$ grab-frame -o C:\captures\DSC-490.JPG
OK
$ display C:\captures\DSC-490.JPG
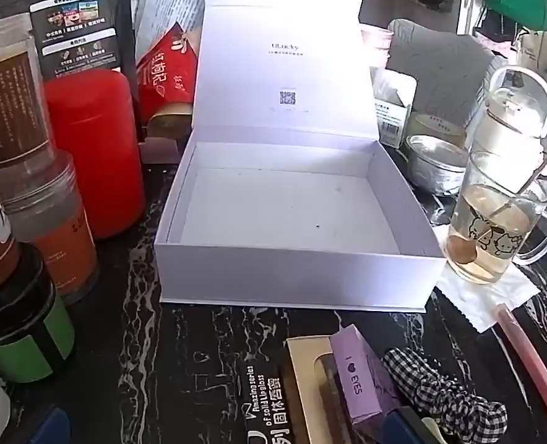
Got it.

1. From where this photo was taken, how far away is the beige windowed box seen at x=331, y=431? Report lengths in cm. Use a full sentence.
The beige windowed box seen at x=331, y=431 appears at a camera distance of 17.0 centimeters.
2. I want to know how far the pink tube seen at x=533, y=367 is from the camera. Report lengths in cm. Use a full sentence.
The pink tube seen at x=533, y=367 sits 25.2 centimeters from the camera.
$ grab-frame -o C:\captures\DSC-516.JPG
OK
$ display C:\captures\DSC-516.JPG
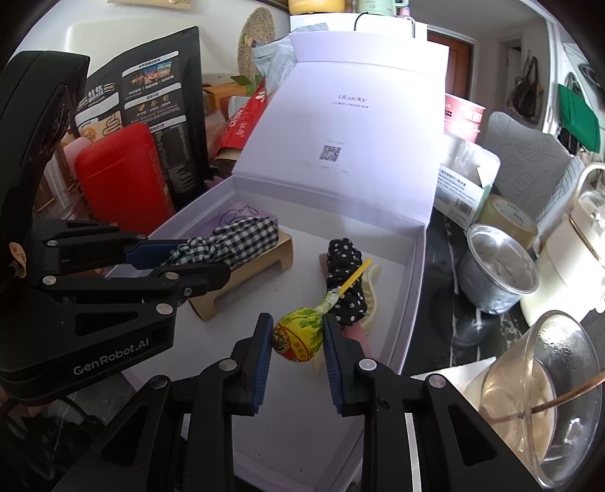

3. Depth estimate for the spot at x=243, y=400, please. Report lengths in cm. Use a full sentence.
From the lens, the spot at x=243, y=400 is about 6.2 centimeters away.
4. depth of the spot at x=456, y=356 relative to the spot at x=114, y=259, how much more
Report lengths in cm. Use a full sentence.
The depth gap between the spot at x=114, y=259 and the farther spot at x=456, y=356 is 4.3 centimeters.
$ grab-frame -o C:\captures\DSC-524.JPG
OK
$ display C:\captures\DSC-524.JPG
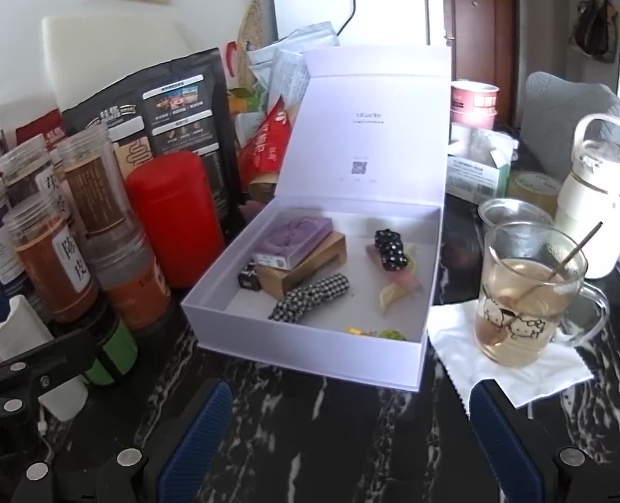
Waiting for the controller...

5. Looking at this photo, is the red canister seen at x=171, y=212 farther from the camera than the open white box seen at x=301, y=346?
yes
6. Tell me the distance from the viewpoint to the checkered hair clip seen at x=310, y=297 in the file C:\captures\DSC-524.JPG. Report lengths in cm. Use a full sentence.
The checkered hair clip seen at x=310, y=297 in the file C:\captures\DSC-524.JPG appears at a camera distance of 35.4 centimeters.
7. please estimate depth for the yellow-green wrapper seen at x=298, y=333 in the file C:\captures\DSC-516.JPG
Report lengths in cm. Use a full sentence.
The depth at the yellow-green wrapper seen at x=298, y=333 in the file C:\captures\DSC-516.JPG is 10.4 centimeters.
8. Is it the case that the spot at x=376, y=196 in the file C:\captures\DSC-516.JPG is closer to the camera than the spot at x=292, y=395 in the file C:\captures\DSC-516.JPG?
no
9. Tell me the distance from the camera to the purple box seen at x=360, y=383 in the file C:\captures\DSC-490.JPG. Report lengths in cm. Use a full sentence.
The z-distance from the camera to the purple box seen at x=360, y=383 in the file C:\captures\DSC-490.JPG is 16.2 centimeters.
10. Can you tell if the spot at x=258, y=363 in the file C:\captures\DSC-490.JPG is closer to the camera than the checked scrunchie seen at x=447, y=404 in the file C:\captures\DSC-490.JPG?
no
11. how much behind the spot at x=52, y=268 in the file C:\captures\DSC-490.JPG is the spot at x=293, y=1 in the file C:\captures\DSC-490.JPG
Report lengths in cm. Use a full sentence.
The extra depth of the spot at x=293, y=1 in the file C:\captures\DSC-490.JPG over the spot at x=52, y=268 in the file C:\captures\DSC-490.JPG is 24.6 centimeters.
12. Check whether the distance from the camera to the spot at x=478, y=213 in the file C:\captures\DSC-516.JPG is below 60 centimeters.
yes
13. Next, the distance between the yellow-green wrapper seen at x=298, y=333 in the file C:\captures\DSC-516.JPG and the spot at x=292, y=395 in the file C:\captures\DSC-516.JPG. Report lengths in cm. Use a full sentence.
A string stretched from the yellow-green wrapper seen at x=298, y=333 in the file C:\captures\DSC-516.JPG to the spot at x=292, y=395 in the file C:\captures\DSC-516.JPG would measure 7.3 centimeters.
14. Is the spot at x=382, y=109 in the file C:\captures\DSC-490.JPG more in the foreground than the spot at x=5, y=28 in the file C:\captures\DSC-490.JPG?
no
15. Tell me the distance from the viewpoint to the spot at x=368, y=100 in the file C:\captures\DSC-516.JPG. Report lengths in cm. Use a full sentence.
The range from the camera to the spot at x=368, y=100 in the file C:\captures\DSC-516.JPG is 22.1 centimeters.
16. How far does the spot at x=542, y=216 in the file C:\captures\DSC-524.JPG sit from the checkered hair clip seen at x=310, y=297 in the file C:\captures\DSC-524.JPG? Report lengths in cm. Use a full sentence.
The direct distance between the checkered hair clip seen at x=310, y=297 in the file C:\captures\DSC-524.JPG and the spot at x=542, y=216 in the file C:\captures\DSC-524.JPG works out to 30.8 centimeters.
